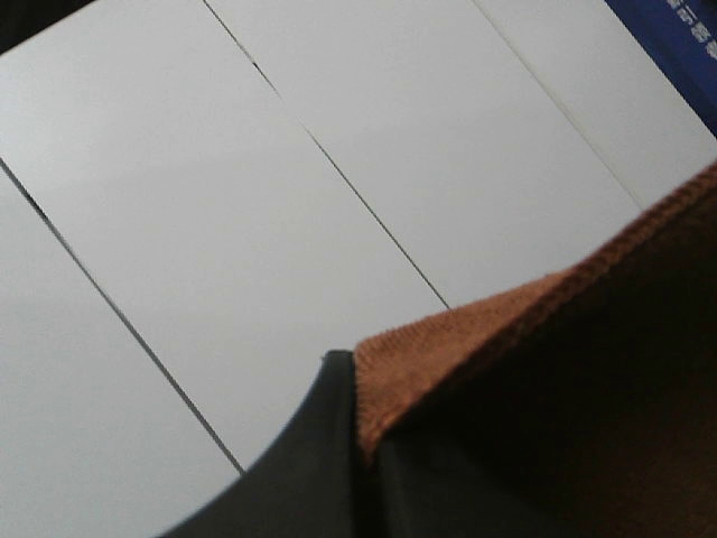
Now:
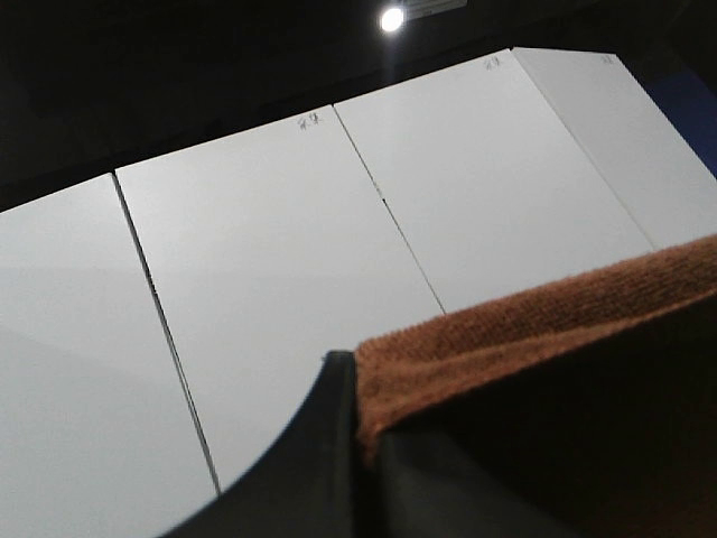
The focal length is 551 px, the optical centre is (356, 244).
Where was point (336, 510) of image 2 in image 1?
on the gripper
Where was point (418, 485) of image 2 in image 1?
on the gripper
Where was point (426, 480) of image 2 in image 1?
on the gripper
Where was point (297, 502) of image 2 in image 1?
on the gripper
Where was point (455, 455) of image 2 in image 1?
on the gripper
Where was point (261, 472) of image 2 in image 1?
on the gripper
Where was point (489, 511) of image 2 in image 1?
on the gripper
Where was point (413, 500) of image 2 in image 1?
on the gripper
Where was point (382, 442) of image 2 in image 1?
on the gripper
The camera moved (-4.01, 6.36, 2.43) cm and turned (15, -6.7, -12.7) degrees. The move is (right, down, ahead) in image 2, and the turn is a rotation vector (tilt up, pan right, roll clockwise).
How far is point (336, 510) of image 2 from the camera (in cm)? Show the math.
Same point in image 1: it moves with the camera, so can't triangulate
Depth: about 6.4 cm
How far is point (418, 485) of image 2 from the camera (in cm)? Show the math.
Same point in image 1: it moves with the camera, so can't triangulate
Depth: about 7.0 cm
